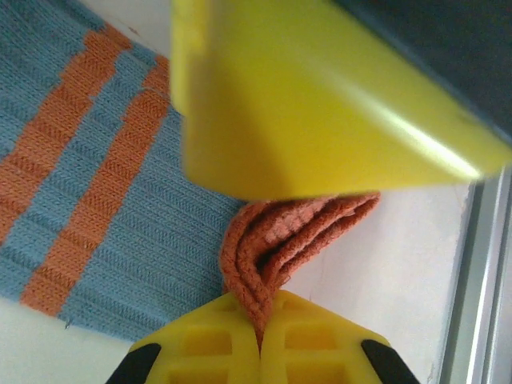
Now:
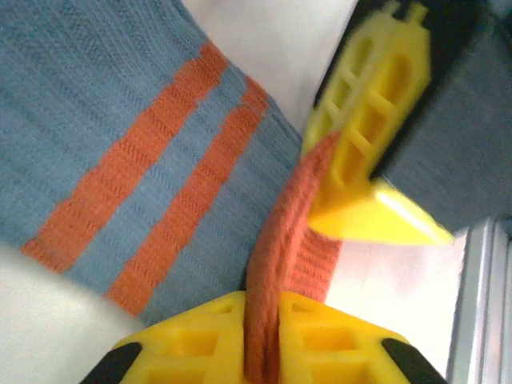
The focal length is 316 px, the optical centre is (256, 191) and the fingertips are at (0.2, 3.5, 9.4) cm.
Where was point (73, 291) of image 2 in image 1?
out of view
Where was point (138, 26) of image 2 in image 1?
[3, 32]
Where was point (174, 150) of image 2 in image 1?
[73, 153]
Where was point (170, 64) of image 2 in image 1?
[54, 64]
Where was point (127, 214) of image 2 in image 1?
[27, 225]
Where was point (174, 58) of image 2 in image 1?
[57, 56]
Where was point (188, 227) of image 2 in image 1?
[99, 226]
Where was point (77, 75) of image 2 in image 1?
out of view
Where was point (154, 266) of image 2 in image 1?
[67, 268]
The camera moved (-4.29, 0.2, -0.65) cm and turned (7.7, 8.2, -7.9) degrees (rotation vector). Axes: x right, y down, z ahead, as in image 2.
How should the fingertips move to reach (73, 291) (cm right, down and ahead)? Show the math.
Match in image 1: out of view, so can't triangulate
Depth by eye ≈ 7.8 cm
Right of the camera = (x - centre x) · depth / focal length = (73 - 256) · 7.8 / 316 = -4.5 cm
Down from the camera = (y - centre y) · depth / focal length = (291 - 191) · 7.8 / 316 = 2.5 cm
Offset = (right, down, depth) - fingertips = (-4.5, 2.5, 7.8) - (0.2, 3.5, 9.4) = (-4.7, -1.0, -1.6) cm
Would the fingertips close on that exact spot? maybe
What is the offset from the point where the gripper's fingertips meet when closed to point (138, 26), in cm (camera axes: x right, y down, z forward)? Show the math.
Match in image 1: (3, 32)
Lens distortion: small
With the camera's turn undone = (3, 32) rotated by (-7.7, -8.2, 7.9) degrees = (-35, 28)
Parallax in x = -35 - 138 = -173 px
Pixels from centre = -35 - 256 = -291 px
Depth = (focal length · move right - pixels from centre · move ahead) / parallax = (316 · (-4.29) - (-291) · (-0.65)) / (-173) = (-1355.64 - 189.15) / (-173) = -1544.79 / (-173) = 8.9 cm
Right of the camera = (x - centre x) · depth / focal length = (138 - 256) · 8.9 / 316 = -3.3 cm
Down from the camera = (y - centre y) · depth / focal length = (26 - 191) · 8.9 / 316 = -4.6 cm
Offset = (right, down, depth) - fingertips = (-3.3, -4.6, 8.9) - (0.2, 3.5, 9.4) = (-3.5, -8.1, -0.5) cm
Would the fingertips close on that exact spot? no
